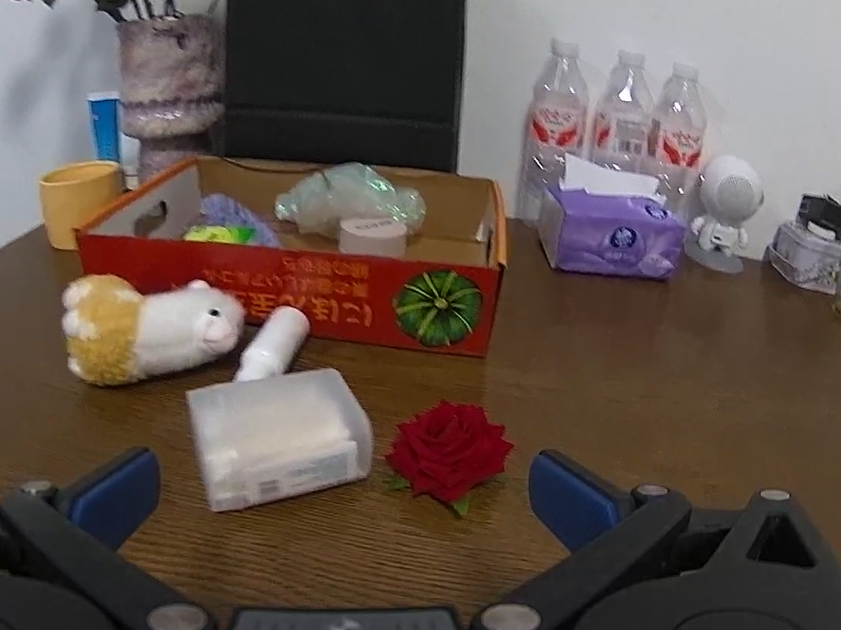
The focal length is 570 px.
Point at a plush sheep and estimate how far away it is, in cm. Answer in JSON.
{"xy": [148, 330], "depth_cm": 34.2}
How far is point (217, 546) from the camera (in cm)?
25.0
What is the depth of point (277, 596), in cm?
22.7
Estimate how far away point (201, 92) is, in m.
0.617
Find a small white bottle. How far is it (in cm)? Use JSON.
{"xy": [274, 349], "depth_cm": 35.7}
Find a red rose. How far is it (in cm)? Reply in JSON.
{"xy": [449, 448], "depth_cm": 27.5}
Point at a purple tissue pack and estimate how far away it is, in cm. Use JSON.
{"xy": [613, 231], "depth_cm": 50.0}
